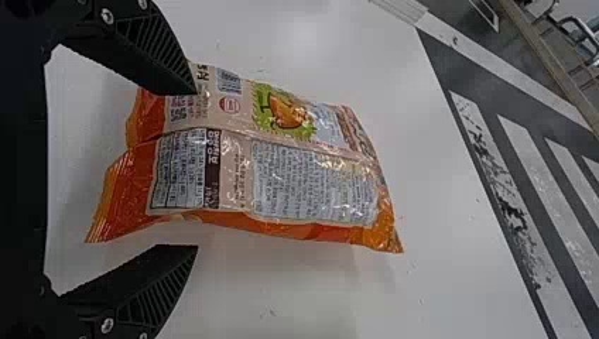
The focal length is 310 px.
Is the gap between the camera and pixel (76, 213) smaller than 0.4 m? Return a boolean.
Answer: true
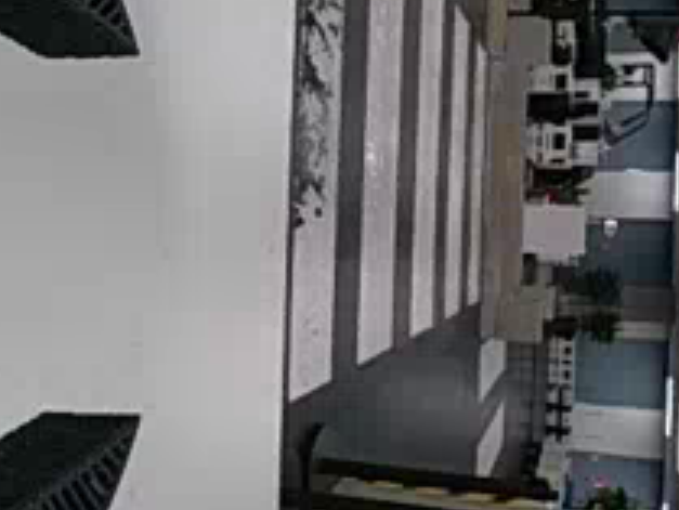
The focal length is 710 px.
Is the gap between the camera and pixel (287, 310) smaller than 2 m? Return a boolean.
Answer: false
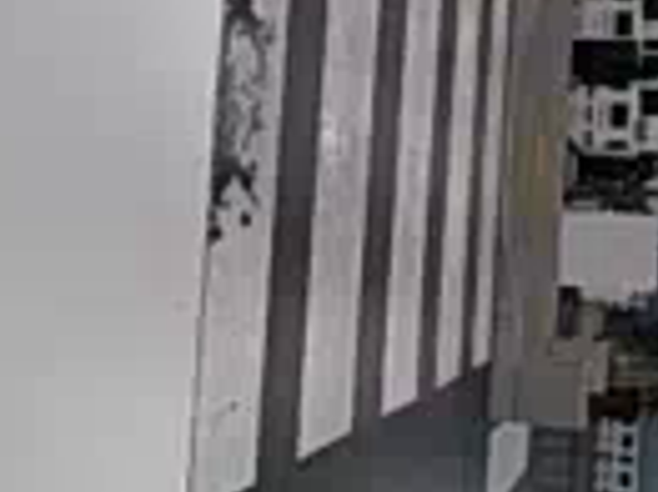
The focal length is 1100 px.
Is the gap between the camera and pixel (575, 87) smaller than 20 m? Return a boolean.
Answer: true
